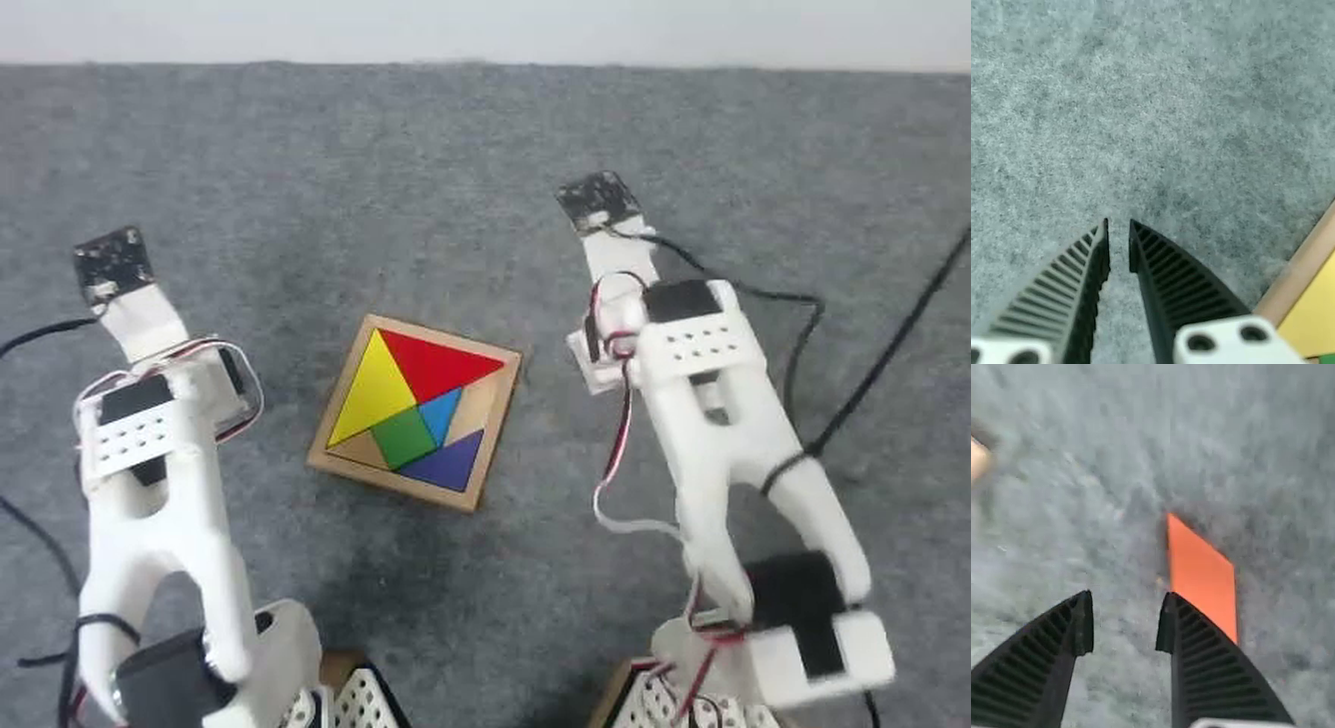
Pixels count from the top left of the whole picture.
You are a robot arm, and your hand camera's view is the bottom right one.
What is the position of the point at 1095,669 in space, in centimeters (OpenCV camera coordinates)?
(-2.6, 5.5, 17.4)

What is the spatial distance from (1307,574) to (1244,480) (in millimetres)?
50

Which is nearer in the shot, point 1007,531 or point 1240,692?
point 1240,692

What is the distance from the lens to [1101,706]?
6.97 inches

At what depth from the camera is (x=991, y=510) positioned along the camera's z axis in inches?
6.17

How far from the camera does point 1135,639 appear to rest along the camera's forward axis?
17.5cm

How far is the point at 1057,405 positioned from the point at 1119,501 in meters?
0.04

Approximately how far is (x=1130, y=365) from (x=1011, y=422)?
0.172 feet

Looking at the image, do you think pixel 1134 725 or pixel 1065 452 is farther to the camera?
pixel 1134 725

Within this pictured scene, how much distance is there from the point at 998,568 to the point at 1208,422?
0.347ft

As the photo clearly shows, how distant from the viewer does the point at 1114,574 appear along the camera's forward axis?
168 mm

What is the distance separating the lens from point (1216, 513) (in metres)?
0.17

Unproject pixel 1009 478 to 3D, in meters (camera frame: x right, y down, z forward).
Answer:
(-0.058, -0.027, 0.156)

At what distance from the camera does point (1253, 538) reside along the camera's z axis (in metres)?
0.17

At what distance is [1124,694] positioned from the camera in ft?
0.58

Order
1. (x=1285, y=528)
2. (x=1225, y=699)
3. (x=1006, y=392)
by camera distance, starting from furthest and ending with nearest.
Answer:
(x=1285, y=528)
(x=1006, y=392)
(x=1225, y=699)

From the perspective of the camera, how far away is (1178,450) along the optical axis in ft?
0.53

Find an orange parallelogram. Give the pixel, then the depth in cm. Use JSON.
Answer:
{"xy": [1201, 577], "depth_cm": 16.5}
